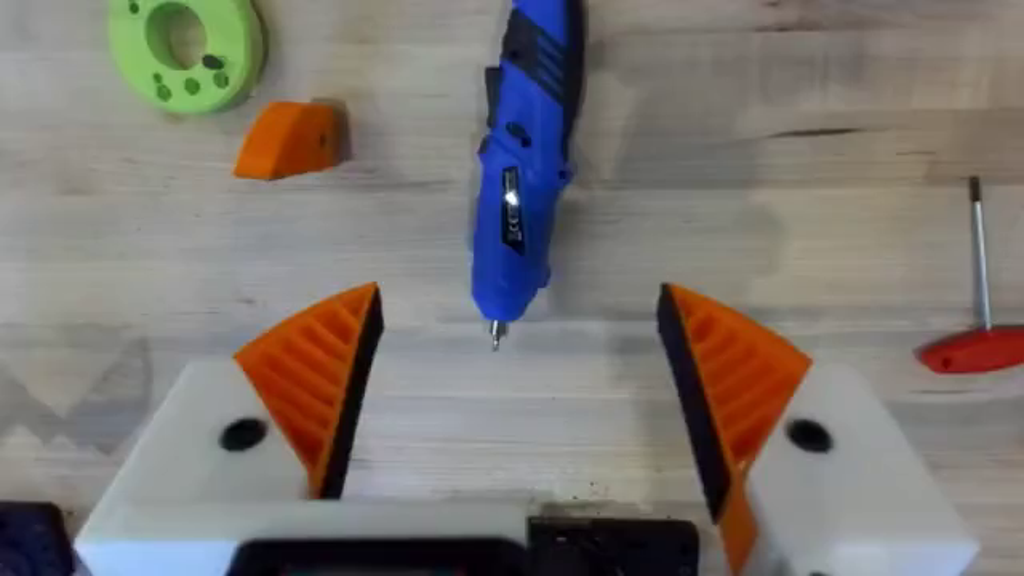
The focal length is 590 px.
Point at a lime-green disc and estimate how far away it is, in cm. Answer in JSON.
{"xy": [186, 53], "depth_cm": 36.5}
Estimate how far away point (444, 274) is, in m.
0.395
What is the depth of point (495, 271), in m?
0.348
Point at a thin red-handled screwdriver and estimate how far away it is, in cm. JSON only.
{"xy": [980, 304], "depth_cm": 37.6}
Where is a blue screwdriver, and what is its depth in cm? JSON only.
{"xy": [520, 178], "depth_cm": 33.2}
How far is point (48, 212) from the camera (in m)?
0.401
